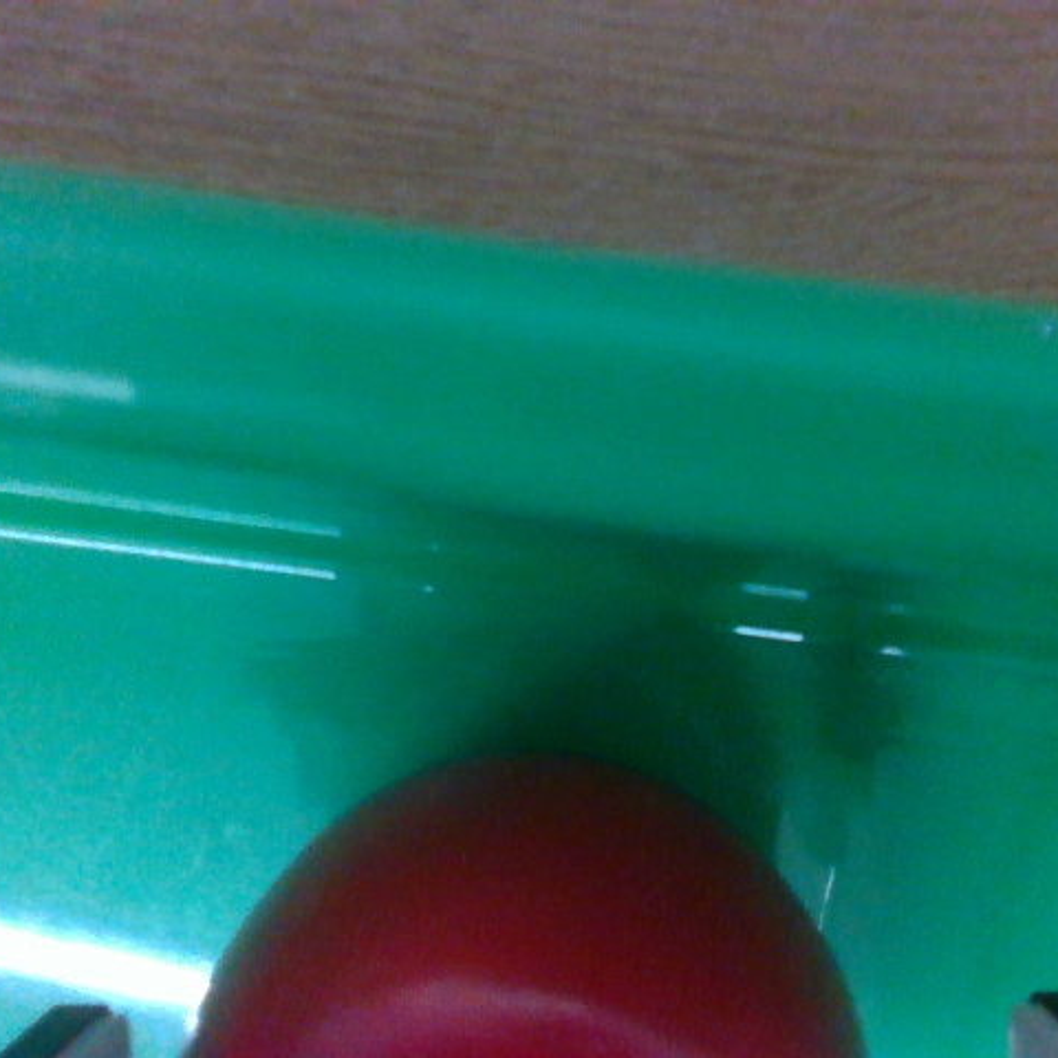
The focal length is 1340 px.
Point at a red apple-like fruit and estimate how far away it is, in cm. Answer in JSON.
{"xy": [530, 904], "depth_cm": 13.4}
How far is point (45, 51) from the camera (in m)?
0.186
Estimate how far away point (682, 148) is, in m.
0.186
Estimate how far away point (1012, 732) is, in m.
0.191
